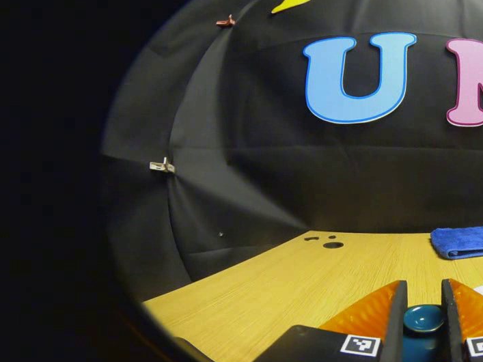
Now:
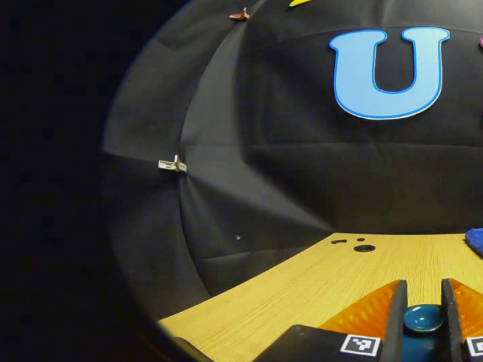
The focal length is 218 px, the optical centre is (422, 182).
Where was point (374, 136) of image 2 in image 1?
[342, 139]
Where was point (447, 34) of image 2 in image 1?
[413, 39]
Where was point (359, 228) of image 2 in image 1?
[332, 226]
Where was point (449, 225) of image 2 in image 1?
[415, 225]
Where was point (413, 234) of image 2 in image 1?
[382, 233]
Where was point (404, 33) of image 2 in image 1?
[373, 39]
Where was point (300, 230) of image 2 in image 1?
[277, 228]
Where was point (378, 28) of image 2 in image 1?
[348, 35]
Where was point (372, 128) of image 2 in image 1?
[341, 132]
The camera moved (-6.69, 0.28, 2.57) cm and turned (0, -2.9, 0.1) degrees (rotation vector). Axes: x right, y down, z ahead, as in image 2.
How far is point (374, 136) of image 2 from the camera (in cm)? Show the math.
Match in image 1: (342, 139)
Lens distortion: too large to triangulate
Depth by eye: about 54.6 cm
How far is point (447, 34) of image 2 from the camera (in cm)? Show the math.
Match in image 1: (413, 39)
Lens distortion: too large to triangulate
Depth by eye: about 47.9 cm
